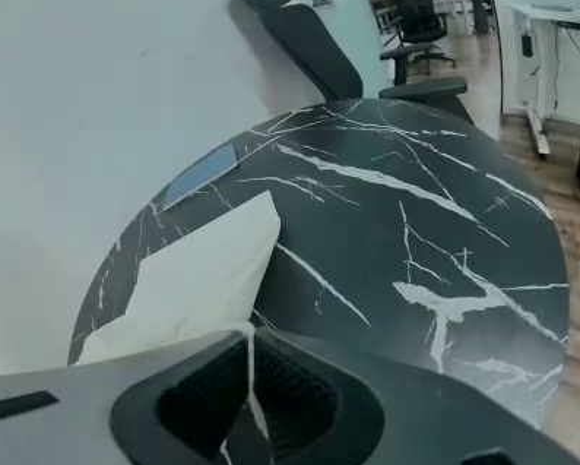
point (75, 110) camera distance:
35.3 centimetres.
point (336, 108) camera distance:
45.2 centimetres.
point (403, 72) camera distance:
88.6 centimetres.
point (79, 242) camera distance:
43.5 centimetres.
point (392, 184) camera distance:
25.0 centimetres.
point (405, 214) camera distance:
21.8 centimetres.
